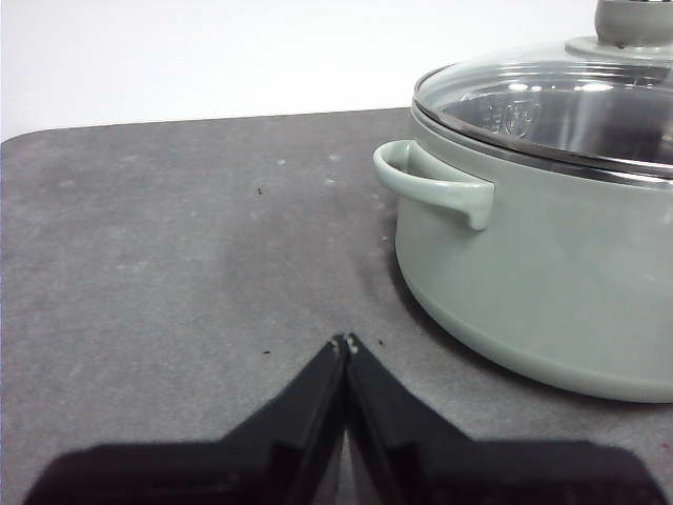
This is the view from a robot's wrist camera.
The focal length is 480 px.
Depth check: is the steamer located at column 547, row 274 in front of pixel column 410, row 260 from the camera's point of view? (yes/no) Yes
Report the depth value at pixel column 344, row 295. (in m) About 0.355 meters
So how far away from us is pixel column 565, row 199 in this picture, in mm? About 203 millimeters
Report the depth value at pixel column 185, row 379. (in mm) About 288 millimeters
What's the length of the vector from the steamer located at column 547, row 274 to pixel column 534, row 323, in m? About 0.029 meters
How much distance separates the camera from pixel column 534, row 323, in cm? About 23.6 centimeters
